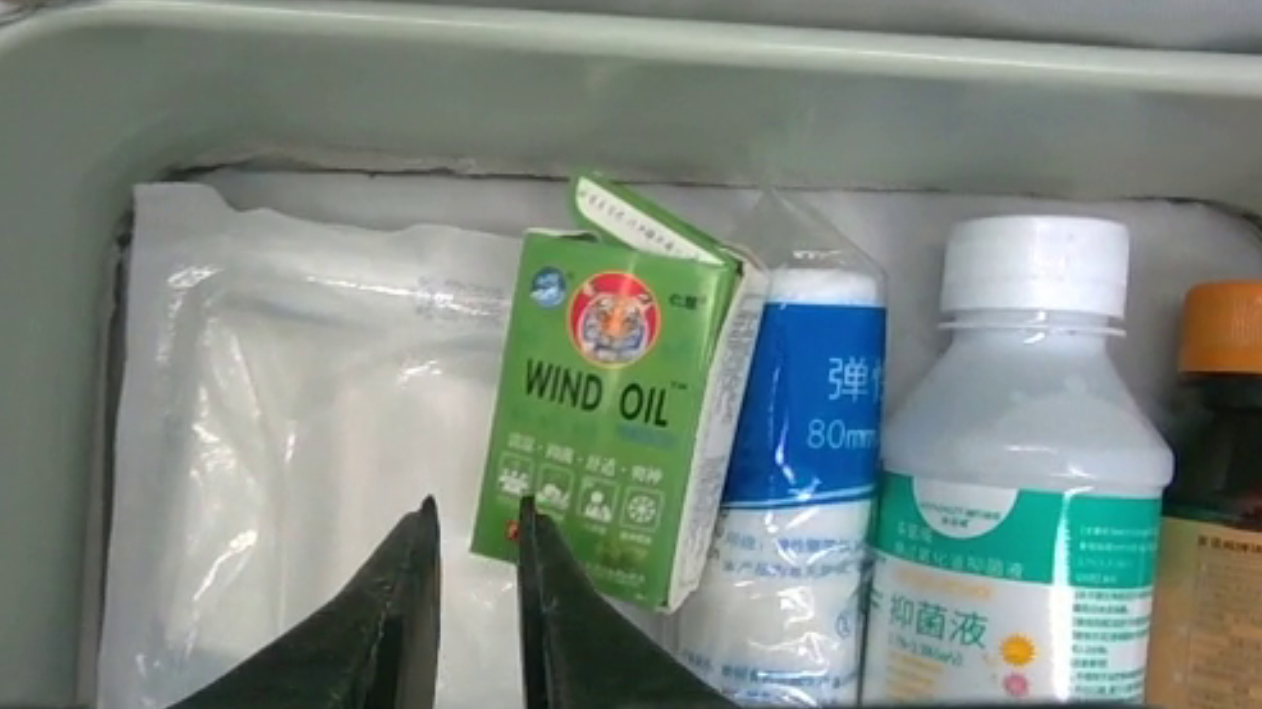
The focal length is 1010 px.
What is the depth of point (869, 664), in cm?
17.5
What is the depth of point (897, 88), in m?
0.134
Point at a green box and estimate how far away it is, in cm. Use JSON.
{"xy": [628, 339], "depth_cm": 16.1}
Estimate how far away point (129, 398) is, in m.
0.188
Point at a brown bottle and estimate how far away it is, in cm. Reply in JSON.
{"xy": [1242, 582], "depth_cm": 15.9}
